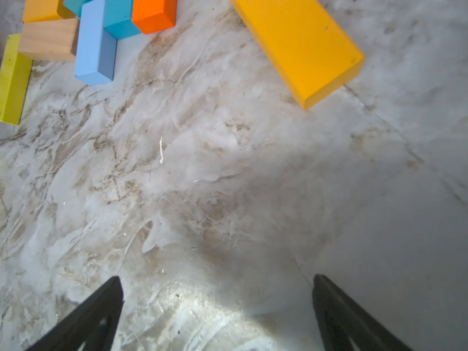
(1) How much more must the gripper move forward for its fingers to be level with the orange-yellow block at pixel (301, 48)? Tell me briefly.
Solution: 2 inches forward.
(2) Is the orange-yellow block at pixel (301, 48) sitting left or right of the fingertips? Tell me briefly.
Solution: right
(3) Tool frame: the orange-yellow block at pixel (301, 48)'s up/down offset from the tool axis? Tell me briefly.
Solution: Roughly 4 inches up.
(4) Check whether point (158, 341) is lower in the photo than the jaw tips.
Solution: Yes.
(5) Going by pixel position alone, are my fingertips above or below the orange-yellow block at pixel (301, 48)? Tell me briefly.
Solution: In the camera image, the fingertips are below the orange-yellow block at pixel (301, 48).
